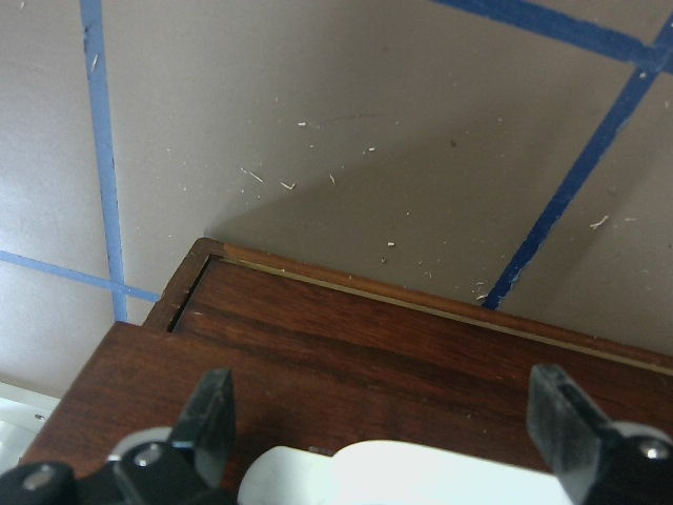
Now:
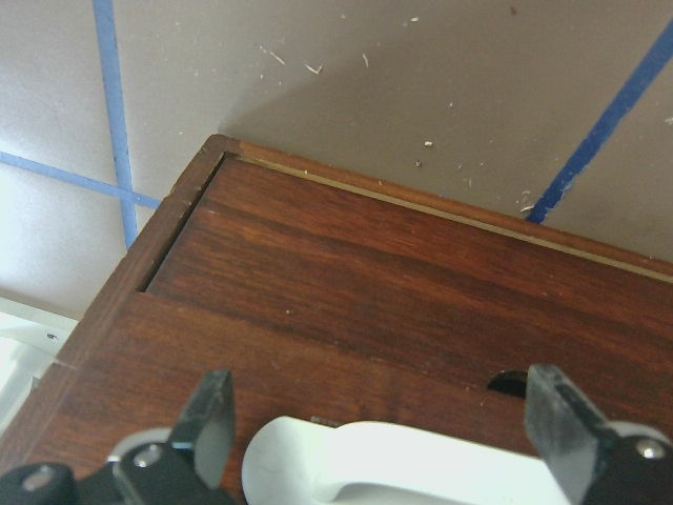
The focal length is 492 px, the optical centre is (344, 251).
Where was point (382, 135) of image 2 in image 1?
[350, 237]
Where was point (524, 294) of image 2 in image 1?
[480, 378]
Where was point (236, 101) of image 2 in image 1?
[220, 210]
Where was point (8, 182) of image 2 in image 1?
[6, 277]
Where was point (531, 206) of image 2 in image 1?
[485, 295]
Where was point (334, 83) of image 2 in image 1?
[306, 197]
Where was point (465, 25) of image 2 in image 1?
[414, 153]
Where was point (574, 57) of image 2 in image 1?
[508, 178]
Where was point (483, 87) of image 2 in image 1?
[434, 200]
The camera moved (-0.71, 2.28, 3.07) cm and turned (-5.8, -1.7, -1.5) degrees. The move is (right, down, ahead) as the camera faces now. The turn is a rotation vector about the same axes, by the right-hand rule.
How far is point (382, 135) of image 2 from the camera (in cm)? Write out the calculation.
Match in image 1: (350, 237)
Lens distortion: small
Without the rotation = (350, 237) rotated by (5.8, 1.7, 1.5) degrees = (366, 187)
Shift in y = 187 - 135 = 52 px
Pixels from centre = 187 - 251 = -64 px
Depth = (focal length × move down - pixels from centre × move ahead) / shift = (492 × 2.28 - (-64) × 3.07) / 52 = (1121.76 - (-196.48)) / 52 = 1318.24 / 52 = 25.4 cm
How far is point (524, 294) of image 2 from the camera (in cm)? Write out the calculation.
Match in image 1: (480, 378)
Lens distortion: small
Without the rotation = (480, 378) rotated by (5.8, 1.7, 1.5) degrees = (490, 331)
Shift in y = 331 - 294 = 37 px
Pixels from centre = 331 - 251 = 80 px
Depth = (focal length × move down - pixels from centre × move ahead) / shift = (492 × 2.28 - 80 × 3.07) / 37 = (1121.76 - 245.6) / 37 = 876.16 / 37 = 23.7 cm
